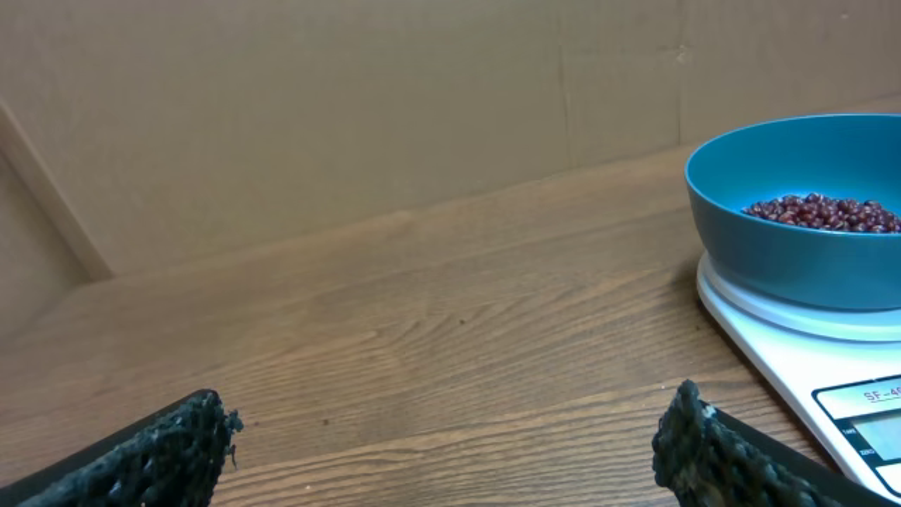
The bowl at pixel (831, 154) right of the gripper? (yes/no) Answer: yes
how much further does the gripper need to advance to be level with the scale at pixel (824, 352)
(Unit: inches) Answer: 5.3 inches or so.
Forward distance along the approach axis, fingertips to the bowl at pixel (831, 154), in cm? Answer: About 25.8 centimeters along the axis.
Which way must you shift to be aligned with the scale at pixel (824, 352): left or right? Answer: Right, no doubt.
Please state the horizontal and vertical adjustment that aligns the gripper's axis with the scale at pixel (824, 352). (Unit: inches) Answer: Shift 8.3 inches right and 3.5 inches down.
